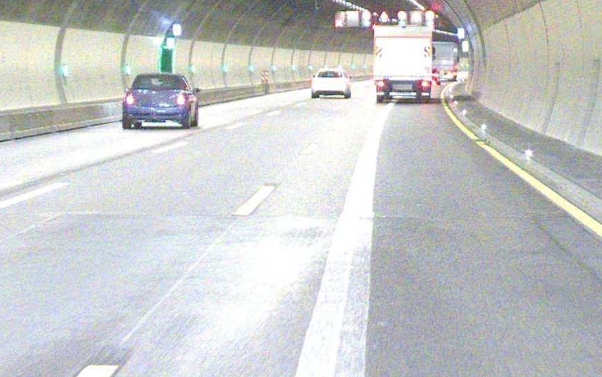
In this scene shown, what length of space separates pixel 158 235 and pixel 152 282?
434 centimetres

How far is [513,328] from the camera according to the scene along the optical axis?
13842 millimetres

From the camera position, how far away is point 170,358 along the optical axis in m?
12.3

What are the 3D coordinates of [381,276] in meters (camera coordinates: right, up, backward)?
(0.58, -0.64, -17.16)

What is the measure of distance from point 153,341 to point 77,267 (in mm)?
4707

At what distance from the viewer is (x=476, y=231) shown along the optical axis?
856 inches

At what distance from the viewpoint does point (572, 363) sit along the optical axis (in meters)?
12.3

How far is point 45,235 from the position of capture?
2044cm

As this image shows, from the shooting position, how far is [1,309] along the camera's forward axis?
14.5 meters

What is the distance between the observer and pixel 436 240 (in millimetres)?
20401

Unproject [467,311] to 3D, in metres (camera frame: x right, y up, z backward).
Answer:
(1.05, -0.77, -14.88)

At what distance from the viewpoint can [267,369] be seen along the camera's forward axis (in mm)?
11849

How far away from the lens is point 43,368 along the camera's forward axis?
11.6 meters

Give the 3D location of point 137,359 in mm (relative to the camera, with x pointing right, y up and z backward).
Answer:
(-841, -871, -12211)
